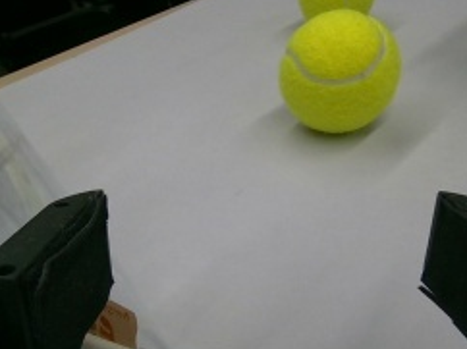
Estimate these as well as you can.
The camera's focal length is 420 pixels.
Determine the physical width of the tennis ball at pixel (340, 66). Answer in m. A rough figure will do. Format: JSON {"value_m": 0.06}
